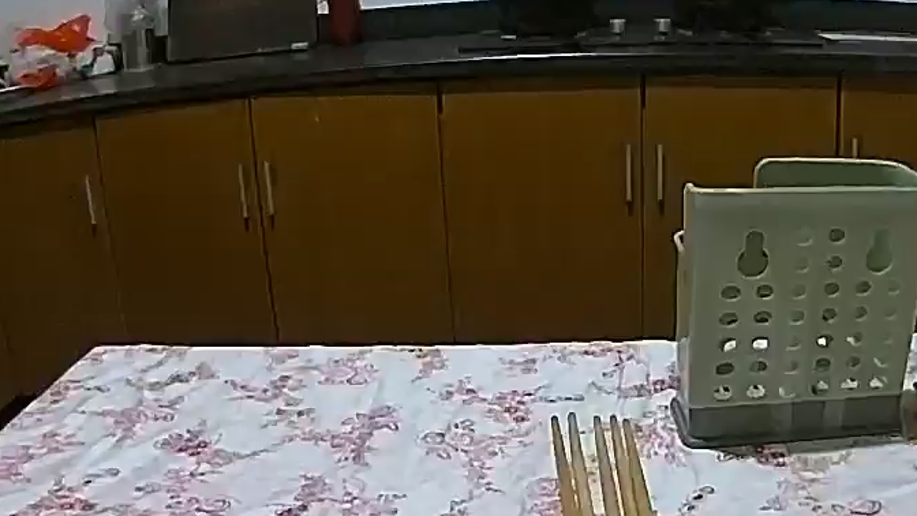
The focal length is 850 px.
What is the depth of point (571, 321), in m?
1.72
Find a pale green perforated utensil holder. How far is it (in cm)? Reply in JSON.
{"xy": [801, 303], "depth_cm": 43.0}
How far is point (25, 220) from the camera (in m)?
1.66
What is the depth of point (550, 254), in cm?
166.5
